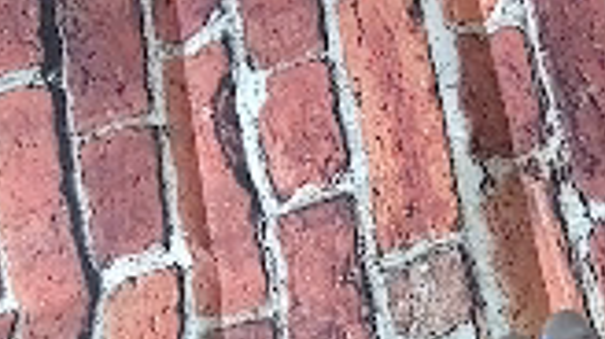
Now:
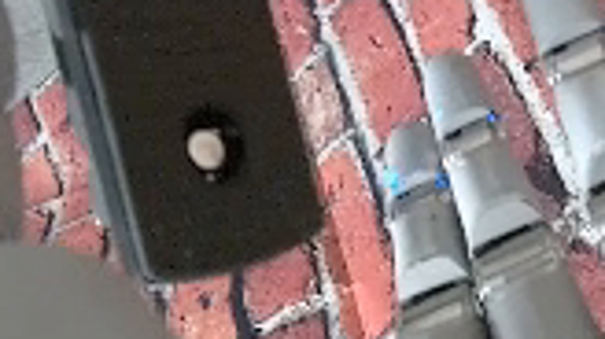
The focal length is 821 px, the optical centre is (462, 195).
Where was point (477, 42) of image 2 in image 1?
out of view
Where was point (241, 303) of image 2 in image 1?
out of view
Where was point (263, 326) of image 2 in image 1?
out of view
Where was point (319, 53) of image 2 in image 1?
out of view
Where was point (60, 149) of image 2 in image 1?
out of view
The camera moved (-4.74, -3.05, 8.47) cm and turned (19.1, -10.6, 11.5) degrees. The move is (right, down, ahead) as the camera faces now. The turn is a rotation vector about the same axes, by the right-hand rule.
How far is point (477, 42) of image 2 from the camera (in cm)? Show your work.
Match in image 1: out of view, so can't triangulate
Depth by eye ≈ 68.1 cm
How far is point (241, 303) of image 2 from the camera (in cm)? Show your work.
Match in image 1: out of view, so can't triangulate
Depth by eye ≈ 65.0 cm
